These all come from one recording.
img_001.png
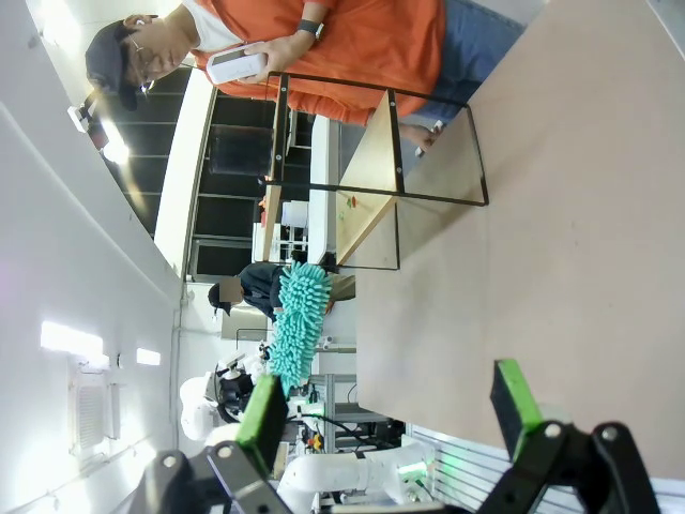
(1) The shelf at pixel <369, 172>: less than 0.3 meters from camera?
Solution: No
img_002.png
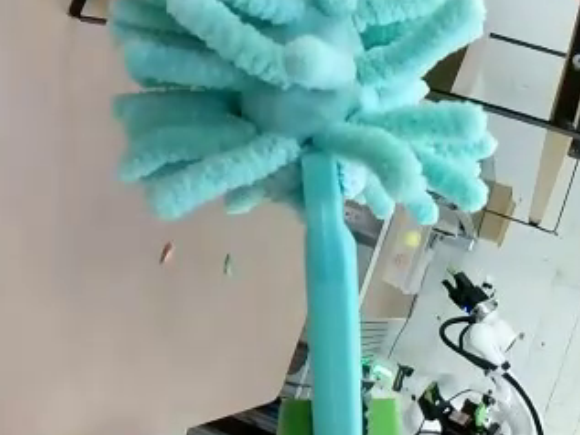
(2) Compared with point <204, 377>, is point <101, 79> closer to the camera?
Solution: Yes
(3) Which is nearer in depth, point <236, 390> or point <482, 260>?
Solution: point <236, 390>
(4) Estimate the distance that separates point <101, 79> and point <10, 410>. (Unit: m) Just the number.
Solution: 0.274
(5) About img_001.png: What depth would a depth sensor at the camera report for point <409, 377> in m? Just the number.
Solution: 0.839
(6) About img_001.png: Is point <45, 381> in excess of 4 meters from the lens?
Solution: No
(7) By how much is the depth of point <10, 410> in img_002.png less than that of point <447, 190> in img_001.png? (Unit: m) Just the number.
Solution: 0.210
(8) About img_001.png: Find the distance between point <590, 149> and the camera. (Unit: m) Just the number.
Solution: 0.356
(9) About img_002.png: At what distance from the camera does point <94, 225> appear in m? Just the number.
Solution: 0.536
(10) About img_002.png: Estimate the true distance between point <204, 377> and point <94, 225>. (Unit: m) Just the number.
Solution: 0.355
